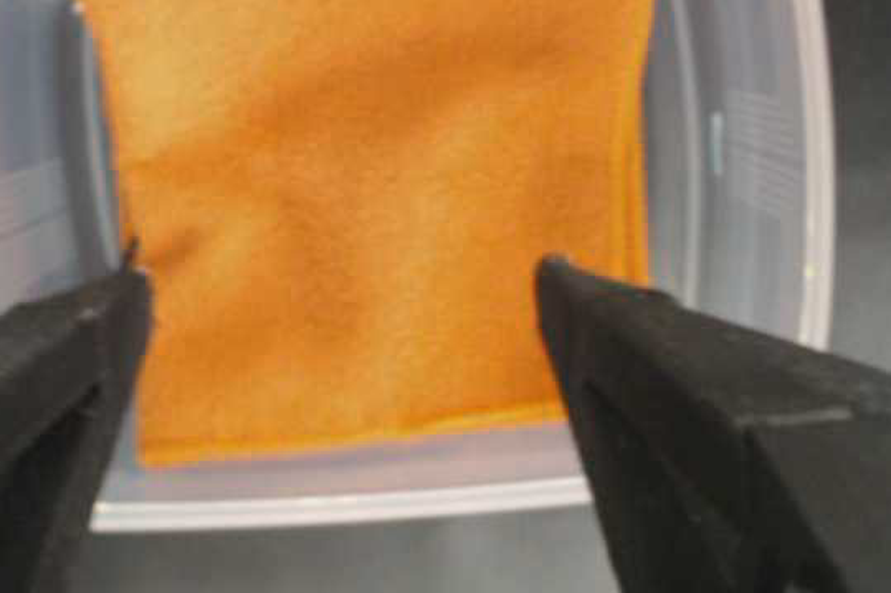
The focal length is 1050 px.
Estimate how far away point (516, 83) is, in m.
0.291
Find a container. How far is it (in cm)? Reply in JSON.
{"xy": [738, 99], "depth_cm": 28.3}
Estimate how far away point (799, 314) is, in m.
0.259
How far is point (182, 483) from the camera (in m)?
0.293
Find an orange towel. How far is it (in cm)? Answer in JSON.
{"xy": [367, 118], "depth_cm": 29.5}
